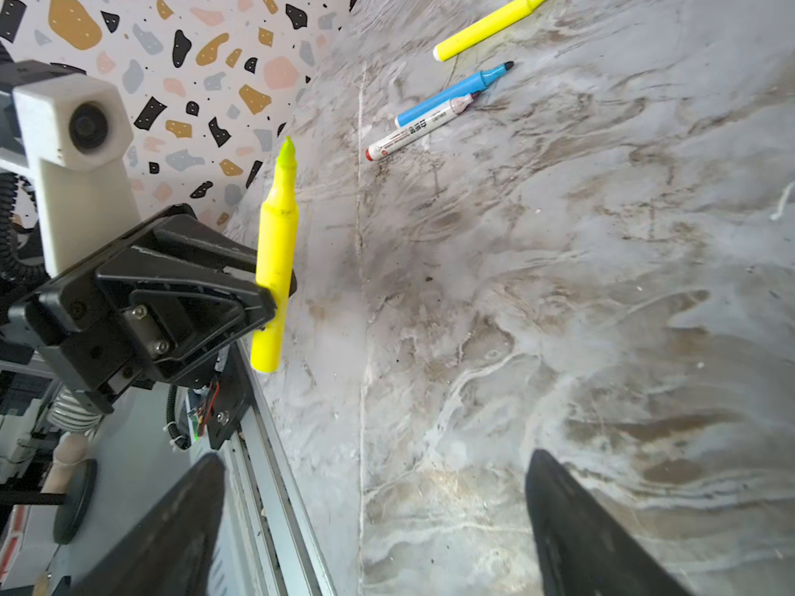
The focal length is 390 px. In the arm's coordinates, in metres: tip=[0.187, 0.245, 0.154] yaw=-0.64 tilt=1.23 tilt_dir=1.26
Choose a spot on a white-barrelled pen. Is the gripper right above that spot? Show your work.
White-barrelled pen: pixel (450, 109)
Going straight down, the gripper lands at: (575, 507)
Gap right in the image ≈ -0.015 m
Gap up in the image ≈ 0.277 m
Image right, in the arm's axes = (cos(yaw), sin(yaw)) = (cos(-0.64), sin(-0.64)) = (0.802, -0.597)
Image up, in the arm's axes = (-sin(yaw), cos(yaw)) = (0.597, 0.802)
Move = gap right × image right + gap up × image up = -0.015 × (0.802, -0.597) + 0.277 × (0.597, 0.802) = (0.153, 0.231) m
New position = tip + move = (0.187, 0.245) + (0.153, 0.231) = (0.340, 0.476) m
Distance to move = √(0.153² + 0.231²) = 0.277 m
Lined up (within 0.02 m)? 0.277 ≥ 0.02, so no
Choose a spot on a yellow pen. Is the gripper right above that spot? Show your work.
Yellow pen: pixel (527, 2)
Going straight down, the gripper lands at: (575, 507)
Gap right in the image ≈ 0.069 m (measured parallel to the ground, though from here the point appears left of the landing spot)
Gap up in the image ≈ 0.332 m
Image right, in the arm's axes = (cos(yaw), sin(yaw)) = (cos(-0.64), sin(-0.64)) = (0.802, -0.597)
Image up, in the arm's axes = (-sin(yaw), cos(yaw)) = (0.597, 0.802)
Move = gap right × image right + gap up × image up = 0.069 × (0.802, -0.597) + 0.332 × (0.597, 0.802) = (0.254, 0.225) m
New position = tip + move = (0.187, 0.245) + (0.254, 0.225) = (0.441, 0.470) m
Distance to move = √(0.254² + 0.225²) = 0.339 m
Lined up (within 0.02 m)? 0.339 ≥ 0.02, so no
